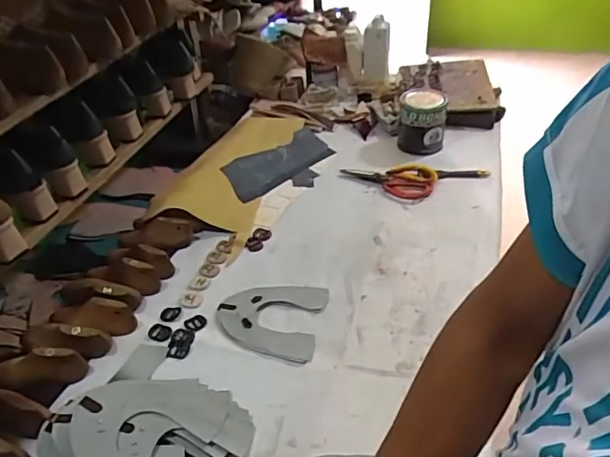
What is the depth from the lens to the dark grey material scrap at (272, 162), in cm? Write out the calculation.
Edges: (232, 187), (318, 137)
Physical size parallel to the image plane ≈ 23.1 cm
Apparent size = √((318 - 232)² + (187 - 137)²) = 99 px
Focal length ≈ 510 px
Depth = focal length × physical size / apparent size = 510 × 23.1 / 99 = 119.0 cm
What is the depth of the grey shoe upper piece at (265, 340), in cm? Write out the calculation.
Edges: (218, 306), (326, 306)
Physical size parallel to the image plane ≈ 17.4 cm
Apparent size = 326 - 218 = 108 px
Depth = focal length × physical size / apparent size = 510 × 17.4 / 108 = 82.2 cm
